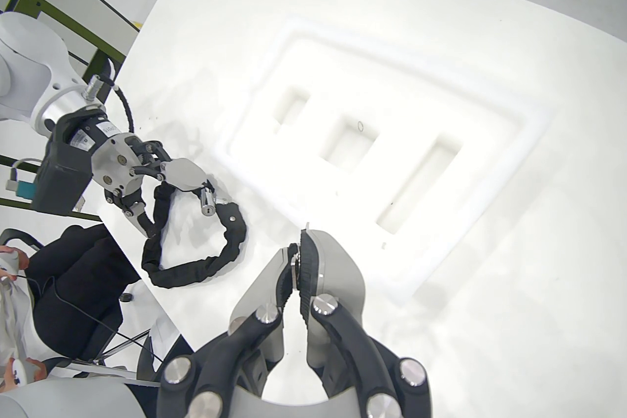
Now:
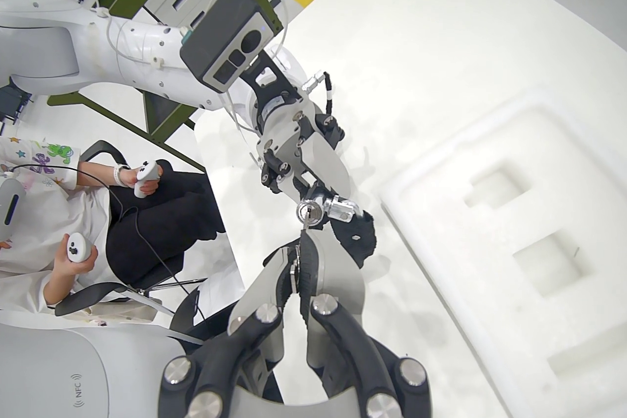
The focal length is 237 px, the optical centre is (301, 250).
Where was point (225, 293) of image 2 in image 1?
[172, 328]
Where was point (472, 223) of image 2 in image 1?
[284, 146]
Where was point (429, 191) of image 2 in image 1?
[246, 137]
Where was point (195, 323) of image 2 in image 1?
[156, 368]
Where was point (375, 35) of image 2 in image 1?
[187, 39]
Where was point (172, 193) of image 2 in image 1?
[82, 250]
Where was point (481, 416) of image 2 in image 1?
[365, 305]
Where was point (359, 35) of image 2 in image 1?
[176, 45]
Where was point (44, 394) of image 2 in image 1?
out of view
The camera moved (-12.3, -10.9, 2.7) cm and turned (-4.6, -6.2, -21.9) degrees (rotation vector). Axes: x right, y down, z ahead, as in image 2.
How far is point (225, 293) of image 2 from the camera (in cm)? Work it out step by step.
Same point in image 1: (172, 328)
Lens distortion: small
With the camera's turn undone = (172, 328) rotated by (4.6, 6.2, 21.9) degrees = (190, 259)
Disparity in x = 190 - 225 = -35 px
Pixels from centre = 190 - 301 = -111 px
Depth = (focal length · move right - pixels from centre · move ahead) / disparity = (237 · (-12.3) - (-111) · 2.7) / (-35) = (-2915.1 - (-299.7)) / (-35) = -2615.4 / (-35) = 74.7 cm
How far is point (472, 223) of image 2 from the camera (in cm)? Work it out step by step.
Same point in image 1: (284, 146)
Lens distortion: too large to triangulate
Estimated depth ≈ 24.1 cm
